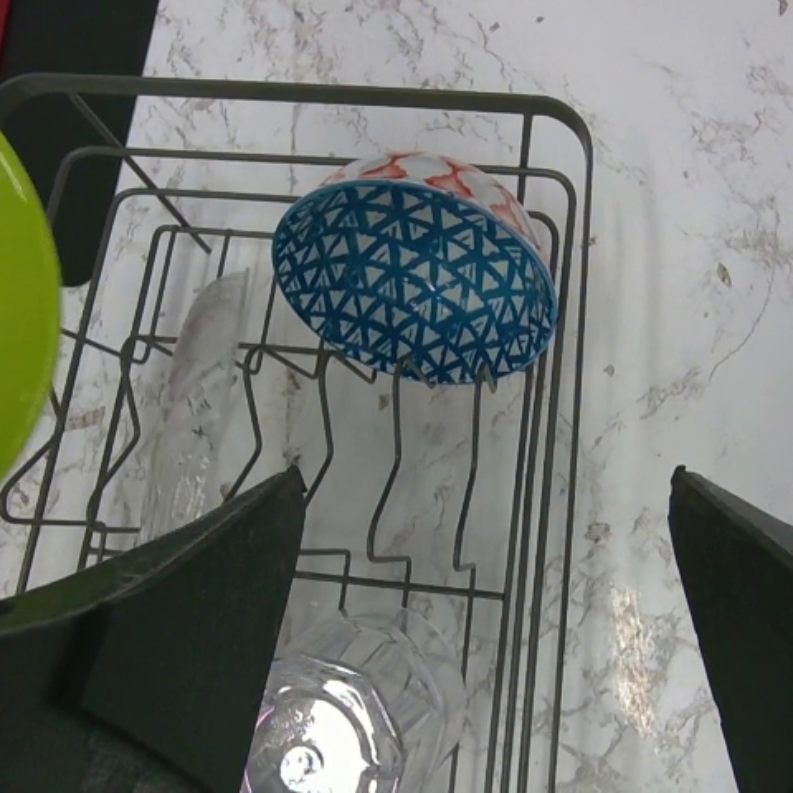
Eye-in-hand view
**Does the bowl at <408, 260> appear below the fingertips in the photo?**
no

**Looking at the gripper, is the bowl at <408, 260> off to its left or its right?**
left

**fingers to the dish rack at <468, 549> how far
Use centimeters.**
18.1 cm

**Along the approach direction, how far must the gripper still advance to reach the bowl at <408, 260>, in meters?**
0.169 m

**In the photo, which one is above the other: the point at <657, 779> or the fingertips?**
the fingertips

